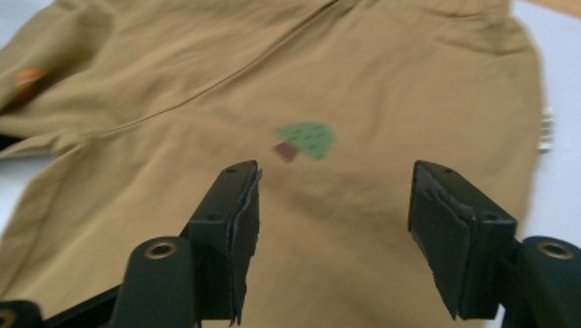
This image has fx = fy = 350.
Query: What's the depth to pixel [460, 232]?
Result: 74 millimeters.
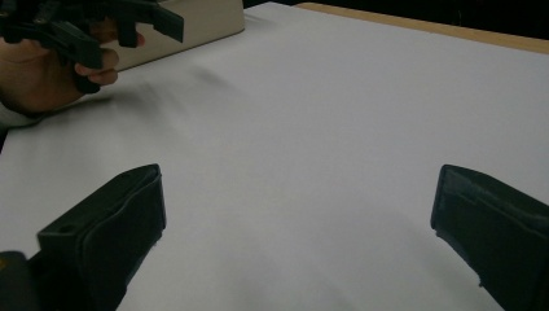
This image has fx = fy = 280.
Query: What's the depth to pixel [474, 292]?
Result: 125 millimeters.
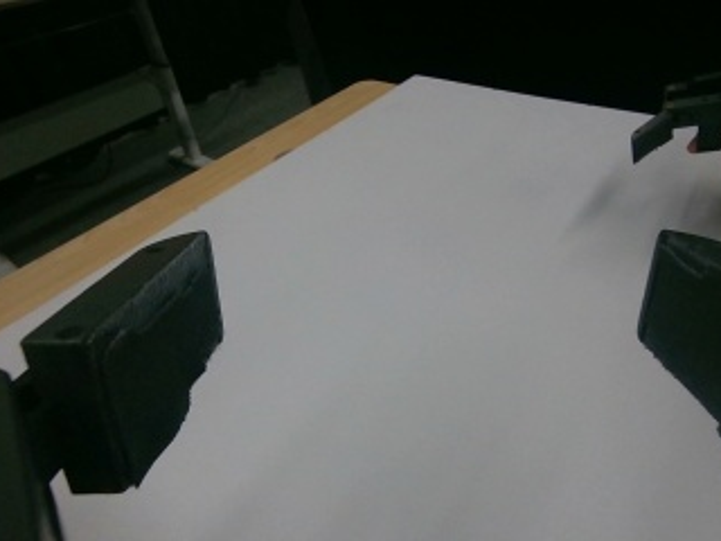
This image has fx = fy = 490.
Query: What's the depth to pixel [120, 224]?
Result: 521 millimeters.
